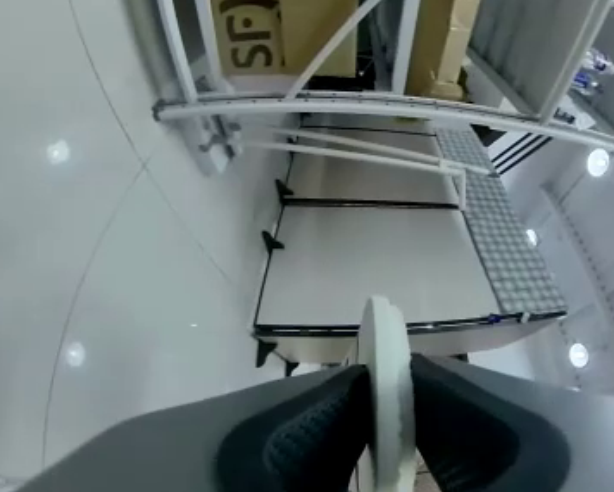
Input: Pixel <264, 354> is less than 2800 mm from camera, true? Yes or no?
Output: yes
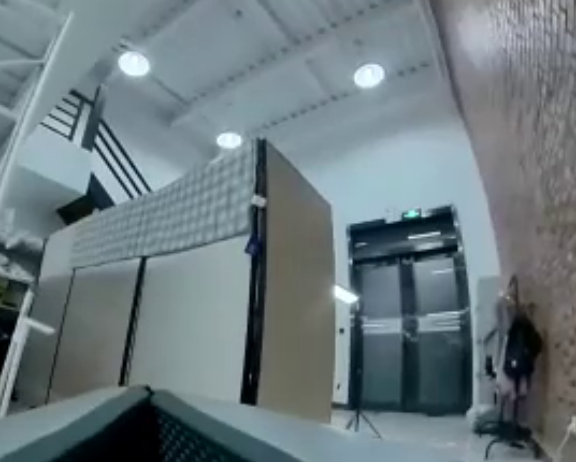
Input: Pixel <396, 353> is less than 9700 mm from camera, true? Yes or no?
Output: yes
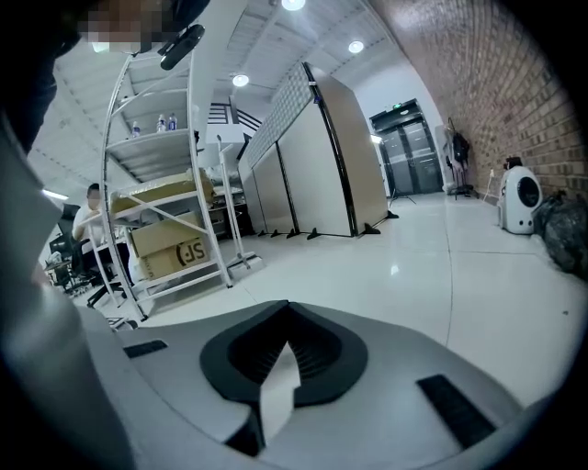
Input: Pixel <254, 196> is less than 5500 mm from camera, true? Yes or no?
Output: yes
